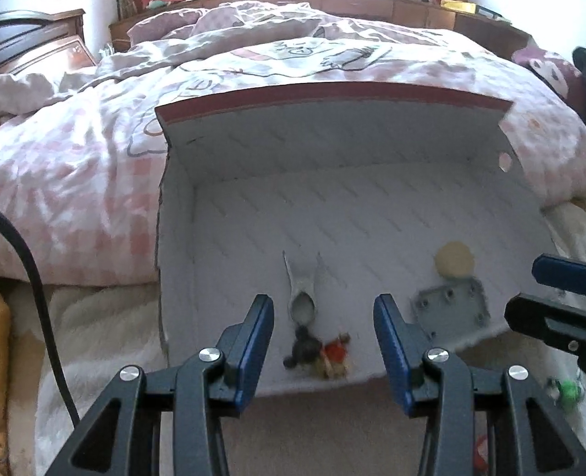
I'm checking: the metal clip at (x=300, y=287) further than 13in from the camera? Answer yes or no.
no

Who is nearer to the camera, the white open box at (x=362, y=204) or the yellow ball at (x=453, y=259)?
yellow ball

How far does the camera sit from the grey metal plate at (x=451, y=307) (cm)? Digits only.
17.9

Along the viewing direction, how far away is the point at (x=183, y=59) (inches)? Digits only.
14.5

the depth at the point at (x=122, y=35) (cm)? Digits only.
143.0

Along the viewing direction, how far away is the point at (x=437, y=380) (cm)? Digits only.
6.6

